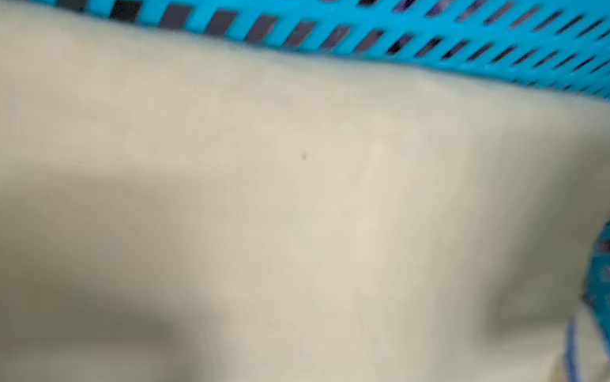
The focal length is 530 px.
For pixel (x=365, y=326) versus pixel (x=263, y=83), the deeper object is pixel (x=365, y=326).
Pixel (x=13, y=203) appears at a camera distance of 3.2 in.
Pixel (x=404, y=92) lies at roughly 5.6 in from the camera.
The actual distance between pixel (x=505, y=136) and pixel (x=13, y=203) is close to 5.5 in.
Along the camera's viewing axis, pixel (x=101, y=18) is 3.6 in out.
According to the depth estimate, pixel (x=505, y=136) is 6.8 in from the camera.
